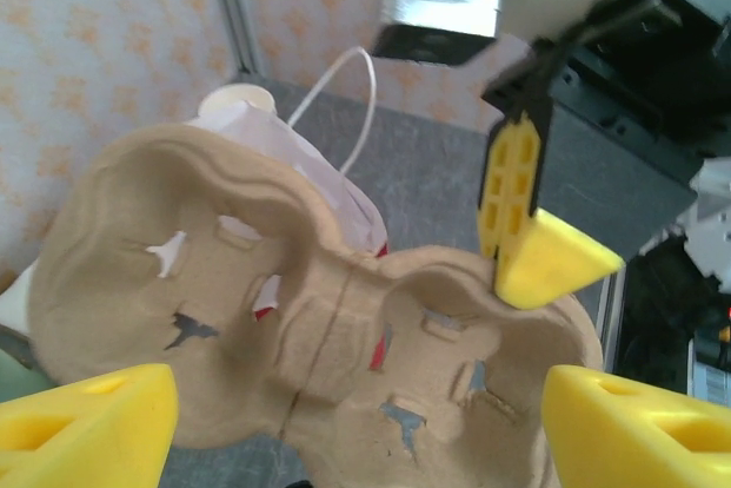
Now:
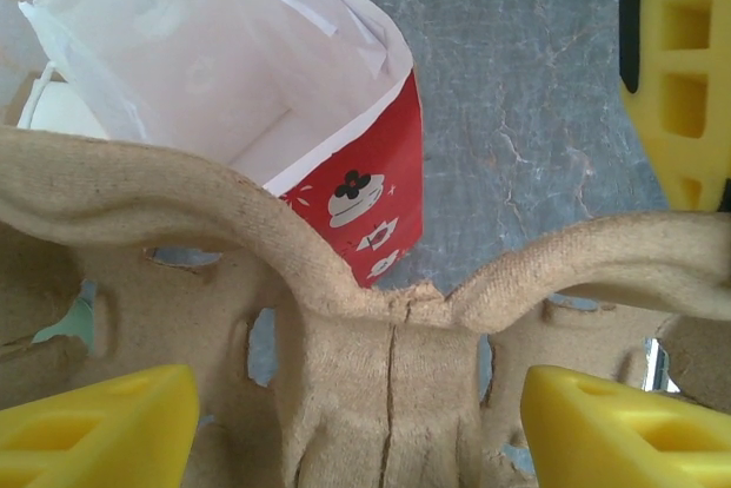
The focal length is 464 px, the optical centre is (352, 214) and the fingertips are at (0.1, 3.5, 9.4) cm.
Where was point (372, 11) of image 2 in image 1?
[365, 201]
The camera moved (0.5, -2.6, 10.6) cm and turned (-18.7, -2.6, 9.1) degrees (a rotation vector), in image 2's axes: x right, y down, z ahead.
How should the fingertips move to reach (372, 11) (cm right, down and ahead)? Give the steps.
Match in image 1: (365, 201)
Lens distortion: small
Without the rotation = (365, 201) rotated by (18.7, 2.6, -9.1) degrees = (373, 39)
Disparity in y = 39 − 11 = 28 px
Pixels from centre = 39 − 214 = -175 px
Depth = (focal length × move down − pixels from centre × move ahead) / disparity = (464 × (-2.6) − (-175) × 10.6) / 28 = (-1206.4 − (-1855)) / 28 = 648.6 / 28 = 23.2 cm
Right of the camera = (x − centre x) × depth / focal length = (372 − 352) × 23.2 / 464 = 1.0 cm
Down from the camera = (y − centre y) × depth / focal length = (11 − 214) × 23.2 / 464 = -10.1 cm
Offset = (right, down, depth) − fingertips = (1.0, -10.1, 23.2) − (0.1, 3.5, 9.4) = (0.9, -13.6, 13.8) cm
Between the fingers? no
